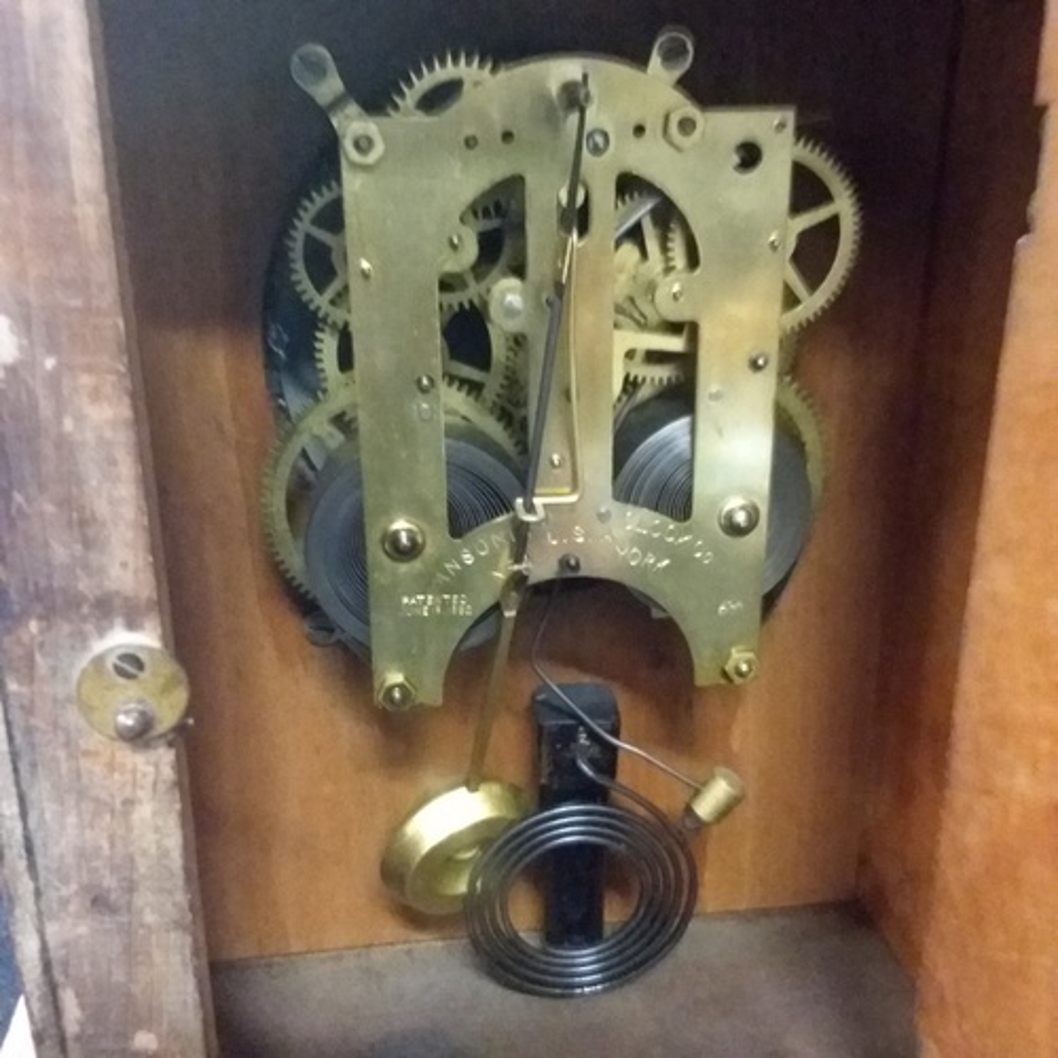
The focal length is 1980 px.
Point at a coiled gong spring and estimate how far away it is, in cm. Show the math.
Pixel: (627, 938)
Opposite edges: (475, 944), (692, 853)
Apparent span = sqrt((692 - 475)**2 + (944 - 853)**2) = 235 px
True span ~ 5.5 cm
Distance = focal length * true span / apparent span = 1980 * 5.5 / 235 = 46.3 cm
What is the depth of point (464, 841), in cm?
45.8
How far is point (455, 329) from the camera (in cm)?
41.8
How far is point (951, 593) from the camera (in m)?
0.443
